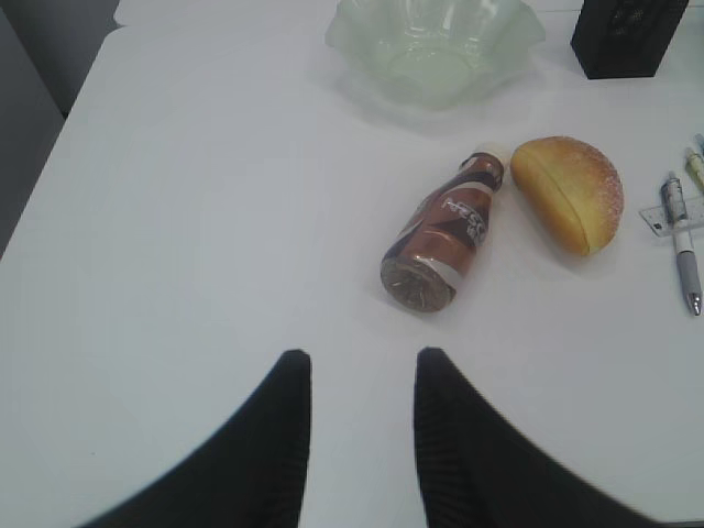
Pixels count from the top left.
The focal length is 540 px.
Prompt: What is the distance between the spot at (321, 319) and the coffee @ (442, 233), measured point to point?
Response: 0.110m.

Prompt: What's the distance to the coffee @ (442, 233) from the camera position?
Response: 0.382m.

Prompt: Compute the depth of the spot at (95, 381) in camera coordinates.
Response: 0.380m.

Prompt: Give me the direct distance from the spot at (95, 381) to the spot at (83, 182).
Response: 0.210m.

Prompt: Do you think the spot at (215, 235) or the spot at (221, 376) is closer to the camera?
Response: The spot at (221, 376).

Prompt: Estimate the camera's range to the spot at (83, 273).
Response: 0.439m.

Prompt: Which sits closer to the camera, the spot at (83, 182) or the spot at (221, 331), in this frame?
Response: The spot at (221, 331).

Prompt: depth from camera for the spot at (321, 319)
Response: 0.406m.

